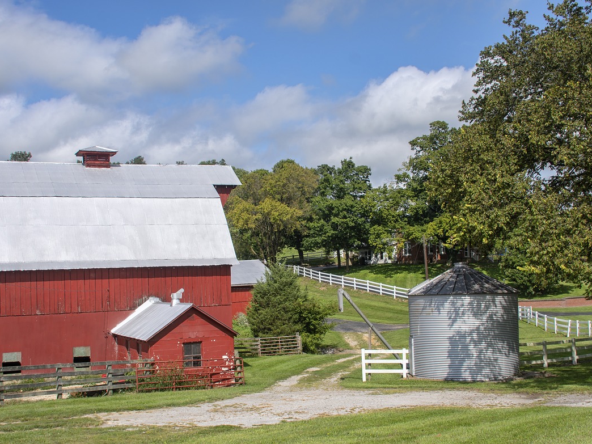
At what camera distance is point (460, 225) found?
20.2 meters

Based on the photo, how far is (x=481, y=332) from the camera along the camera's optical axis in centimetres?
2160

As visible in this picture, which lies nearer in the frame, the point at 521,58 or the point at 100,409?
the point at 100,409

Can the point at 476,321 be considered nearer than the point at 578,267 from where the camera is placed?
No

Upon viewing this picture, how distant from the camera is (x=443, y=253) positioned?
2751 inches

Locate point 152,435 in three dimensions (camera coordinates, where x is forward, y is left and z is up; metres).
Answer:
(13.33, 2.99, -4.46)

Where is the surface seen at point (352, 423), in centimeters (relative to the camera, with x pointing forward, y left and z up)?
(1356, -120, -428)

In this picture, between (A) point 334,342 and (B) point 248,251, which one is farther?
(B) point 248,251

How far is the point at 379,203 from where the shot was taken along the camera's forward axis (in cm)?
6466

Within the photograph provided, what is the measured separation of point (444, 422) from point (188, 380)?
11707 mm

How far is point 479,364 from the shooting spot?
21.6 m

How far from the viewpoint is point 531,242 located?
1648 centimetres

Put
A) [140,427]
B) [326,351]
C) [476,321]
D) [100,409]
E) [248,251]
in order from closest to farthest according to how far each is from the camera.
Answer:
[140,427] < [100,409] < [476,321] < [326,351] < [248,251]

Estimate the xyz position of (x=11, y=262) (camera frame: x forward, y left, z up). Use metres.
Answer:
(28.00, 12.52, -1.80)

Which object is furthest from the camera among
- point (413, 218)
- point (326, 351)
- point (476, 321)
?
point (413, 218)

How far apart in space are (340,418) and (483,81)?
1597 cm

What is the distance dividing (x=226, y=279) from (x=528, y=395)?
1693 centimetres

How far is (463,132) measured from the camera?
68.2 feet

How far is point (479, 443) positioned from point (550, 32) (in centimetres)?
1554

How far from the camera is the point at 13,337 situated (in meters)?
27.3

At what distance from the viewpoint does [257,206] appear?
6640cm

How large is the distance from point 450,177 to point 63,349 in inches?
719

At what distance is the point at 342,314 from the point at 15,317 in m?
25.1
